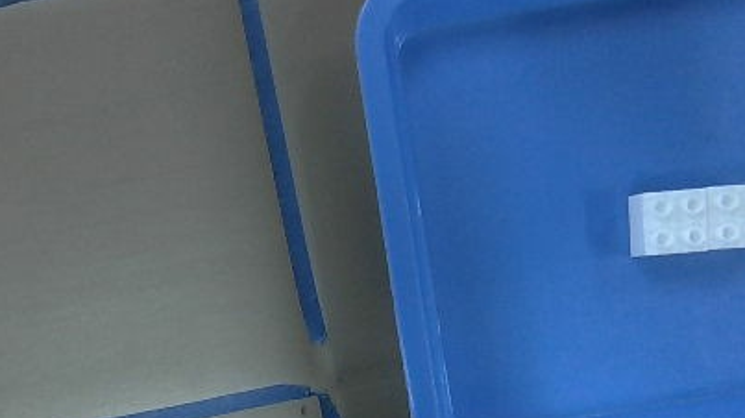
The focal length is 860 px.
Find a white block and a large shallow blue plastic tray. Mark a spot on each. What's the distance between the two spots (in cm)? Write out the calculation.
White block: at (675, 221), depth: about 43.5 cm
Large shallow blue plastic tray: at (551, 80), depth: about 45.1 cm
Difference in the image plane: about 9.6 cm
Depth difference = 45.1 - 43.5 = 1.6 cm
Straight-line distance = sqrt(difference in the image plane^2 + depth difference^2) = sqrt(9.6^2 + 1.6^2) = 9.7 cm
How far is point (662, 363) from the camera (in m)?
0.46
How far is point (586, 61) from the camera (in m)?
0.45
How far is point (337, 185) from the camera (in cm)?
46.0
